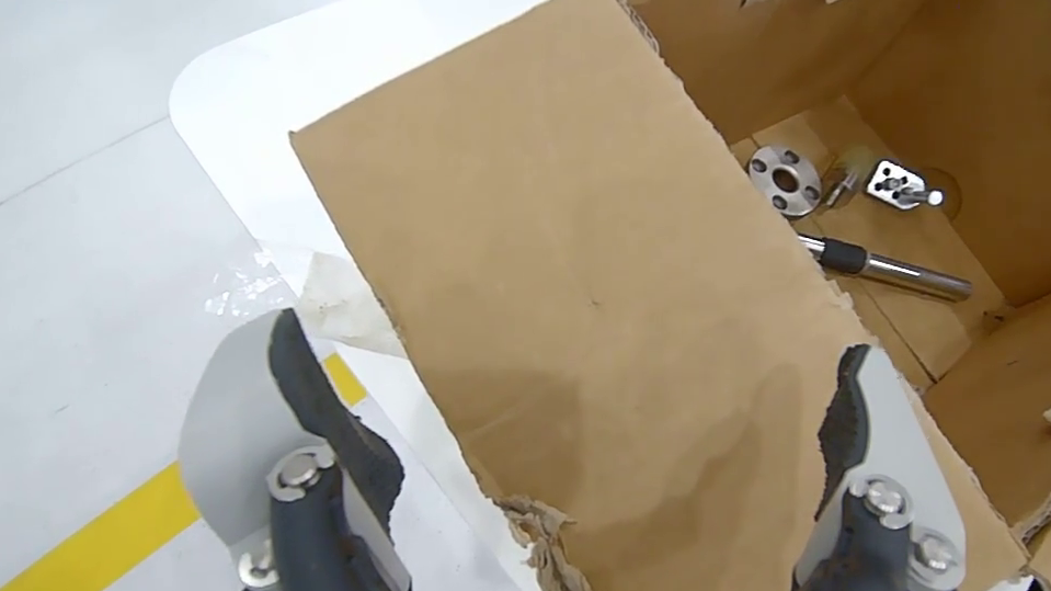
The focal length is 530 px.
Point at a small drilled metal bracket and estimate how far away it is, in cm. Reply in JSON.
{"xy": [897, 182], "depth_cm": 38.0}
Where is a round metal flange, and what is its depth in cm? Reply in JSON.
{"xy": [785, 178], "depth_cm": 35.7}
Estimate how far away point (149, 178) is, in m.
0.93
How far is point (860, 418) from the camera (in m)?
0.10
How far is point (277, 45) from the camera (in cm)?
33.2
